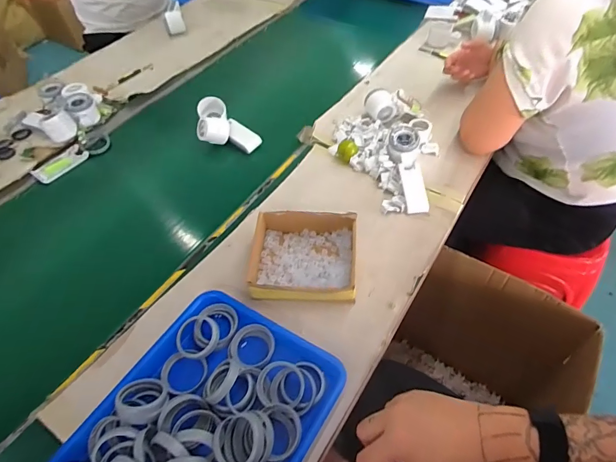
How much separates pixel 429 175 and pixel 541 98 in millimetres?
225

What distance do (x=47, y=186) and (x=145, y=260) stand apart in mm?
261

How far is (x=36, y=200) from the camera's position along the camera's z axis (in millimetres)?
841

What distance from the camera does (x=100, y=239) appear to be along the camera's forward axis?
0.90 m

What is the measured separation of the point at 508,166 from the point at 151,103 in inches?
34.32

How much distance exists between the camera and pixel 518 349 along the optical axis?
105.0 cm

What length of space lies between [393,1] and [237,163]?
3.277 ft

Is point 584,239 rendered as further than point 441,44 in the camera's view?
No

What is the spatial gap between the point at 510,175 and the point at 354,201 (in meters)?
0.41

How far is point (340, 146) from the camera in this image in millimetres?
791

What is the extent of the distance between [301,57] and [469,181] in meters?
0.76

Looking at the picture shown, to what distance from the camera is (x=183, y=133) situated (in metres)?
1.03

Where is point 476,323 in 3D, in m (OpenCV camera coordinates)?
(0.505, 0.276, 1.164)

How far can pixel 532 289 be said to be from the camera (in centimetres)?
84.6

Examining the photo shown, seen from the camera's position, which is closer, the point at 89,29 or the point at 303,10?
the point at 303,10

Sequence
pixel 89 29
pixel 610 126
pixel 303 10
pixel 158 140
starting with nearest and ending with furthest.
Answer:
pixel 610 126, pixel 158 140, pixel 303 10, pixel 89 29

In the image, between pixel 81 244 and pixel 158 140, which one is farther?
pixel 158 140

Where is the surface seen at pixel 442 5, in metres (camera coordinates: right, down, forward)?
(0.415, -0.694, 1.201)

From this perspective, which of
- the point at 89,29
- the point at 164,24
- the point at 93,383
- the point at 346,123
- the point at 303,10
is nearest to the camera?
the point at 93,383

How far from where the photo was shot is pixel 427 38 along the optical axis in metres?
1.08

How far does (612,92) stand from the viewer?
63.2 centimetres

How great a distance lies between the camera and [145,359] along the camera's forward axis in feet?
1.83

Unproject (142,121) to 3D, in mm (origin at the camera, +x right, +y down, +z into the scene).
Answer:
(-403, -266, 978)
